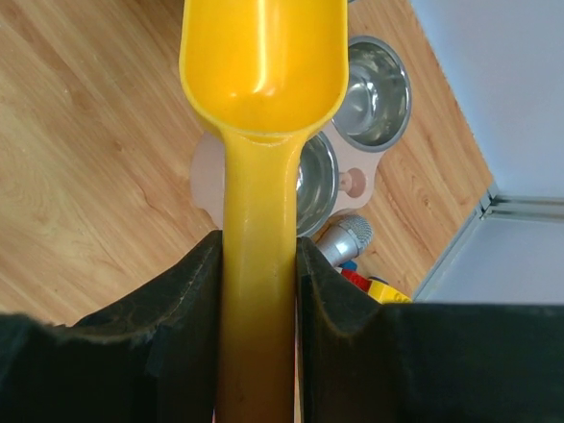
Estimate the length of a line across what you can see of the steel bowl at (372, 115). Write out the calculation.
Actual size ≈ 12.8 cm
Opposite edges: (364, 150), (387, 44)
Size in the image = √((387 − 364)² + (150 − 44)²) = 108 px
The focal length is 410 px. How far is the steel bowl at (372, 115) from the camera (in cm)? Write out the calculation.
Depth = focal length × actual size / size in the image = 410 × 12.8 / 108 = 48.6 cm
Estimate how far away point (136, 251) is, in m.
0.395
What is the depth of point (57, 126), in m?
0.358
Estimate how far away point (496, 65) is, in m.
0.576
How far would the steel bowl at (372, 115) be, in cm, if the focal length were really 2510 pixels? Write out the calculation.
Depth = focal length × actual size / size in the image = 2510 × 12.8 / 108 = 297.5 cm
